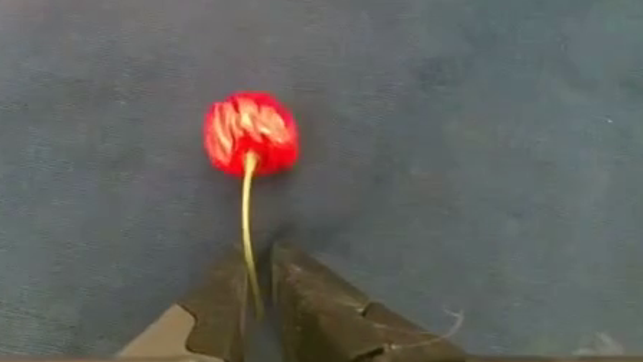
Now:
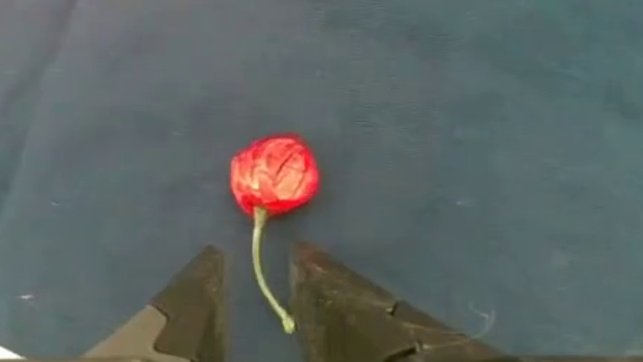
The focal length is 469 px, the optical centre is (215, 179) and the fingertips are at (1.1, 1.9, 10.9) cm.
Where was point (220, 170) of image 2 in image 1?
[167, 139]
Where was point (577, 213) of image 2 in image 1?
[528, 182]
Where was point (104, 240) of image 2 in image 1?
[40, 218]
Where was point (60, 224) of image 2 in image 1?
out of view
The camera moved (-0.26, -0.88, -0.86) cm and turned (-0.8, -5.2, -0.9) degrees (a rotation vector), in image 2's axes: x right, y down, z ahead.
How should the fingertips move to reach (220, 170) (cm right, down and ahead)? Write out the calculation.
Match in image 1: (167, 139)
Lens distortion: small
Without the rotation = (167, 139) rotated by (0.8, 5.2, 0.9) degrees = (210, 132)
Disparity in y = 132 − 170 = -38 px
Pixels from centre = 132 − 179 = -47 px
Depth = (focal length × move down − pixels from centre × move ahead) / disparity = (469 × (-0.88) − (-47) × (-0.86)) / (-38) = (-412.72 − 40.42) / (-38) = -453.14 / (-38) = 11.9 cm
Right of the camera = (x − centre x) × depth / focal length = (220 − 215) × 11.9 / 469 = 0.1 cm
Down from the camera = (y − centre y) × depth / focal length = (170 − 179) × 11.9 / 469 = -0.2 cm
From the fingertips = (right, down, depth) − fingertips = (0.1, -0.2, 11.9) − (1.1, 1.9, 10.9) = (-1.0, -2.1, 1.0) cm
Between the fingers? no
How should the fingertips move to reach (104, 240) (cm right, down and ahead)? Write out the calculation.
Match in image 1: (40, 218)
Lens distortion: small
Without the rotation = (40, 218) rotated by (0.8, 5.2, 0.9) degrees = (87, 208)
Disparity in y = 208 − 240 = -32 px
Pixels from centre = 208 − 179 = 29 px
Depth = (focal length × move down − pixels from centre × move ahead) / disparity = (469 × (-0.88) − 29 × (-0.86)) / (-32) = (-412.72 − (-24.94)) / (-32) = -387.78 / (-32) = 12.1 cm
Right of the camera = (x − centre x) × depth / focal length = (104 − 215) × 12.1 / 469 = -2.9 cm
Down from the camera = (y − centre y) × depth / focal length = (240 − 179) × 12.1 / 469 = 1.6 cm
From the fingertips = (right, down, depth) − fingertips = (-2.9, 1.6, 12.1) − (1.1, 1.9, 10.9) = (-4.0, -0.3, 1.2) cm
Between the fingers? maybe
